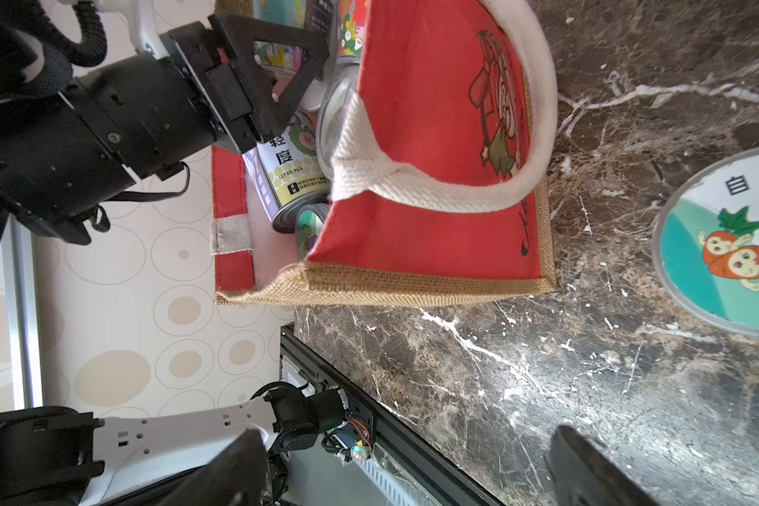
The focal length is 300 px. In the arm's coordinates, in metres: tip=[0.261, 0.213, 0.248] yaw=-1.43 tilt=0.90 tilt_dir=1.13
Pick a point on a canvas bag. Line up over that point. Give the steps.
Canvas bag: at (437, 233)
Where the gripper would land: (615, 331)
Offset right in the picture ≈ -0.050 m
Offset up in the picture ≈ 0.070 m
Picture right, in the arm's axes = (cos(yaw), sin(yaw)) = (cos(-1.43), sin(-1.43)) = (0.140, -0.990)
Picture up, in the arm's axes = (-sin(yaw), cos(yaw)) = (0.990, 0.140)
Move = offset right × picture right + offset up × picture up = -0.050 × (0.140, -0.990) + 0.070 × (0.990, 0.140) = (0.062, 0.059) m
Goal = tip + move = (0.261, 0.213) + (0.062, 0.059) = (0.323, 0.272) m
Distance to move = √(0.062² + 0.059²) = 0.086 m
Lined up to begin with (within 0.02 m)? 0.086 ≥ 0.02, so no
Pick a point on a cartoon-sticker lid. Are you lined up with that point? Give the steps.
Cartoon-sticker lid: at (749, 233)
Where the gripper would land: (615, 331)
Offset right in the picture ≈ 0.073 m
Offset up in the picture ≈ 0.067 m
Picture right, in the arm's axes = (cos(yaw), sin(yaw)) = (cos(-1.43), sin(-1.43)) = (0.140, -0.990)
Picture up, in the arm's axes = (-sin(yaw), cos(yaw)) = (0.990, 0.140)
Move = offset right × picture right + offset up × picture up = 0.073 × (0.140, -0.990) + 0.067 × (0.990, 0.140) = (0.077, -0.063) m
Goal = tip + move = (0.261, 0.213) + (0.077, -0.063) = (0.338, 0.150) m
Distance to move = √(0.077² + (-0.063)²) = 0.099 m
Lined up (within 0.02 m)? 0.099 ≥ 0.02, so no
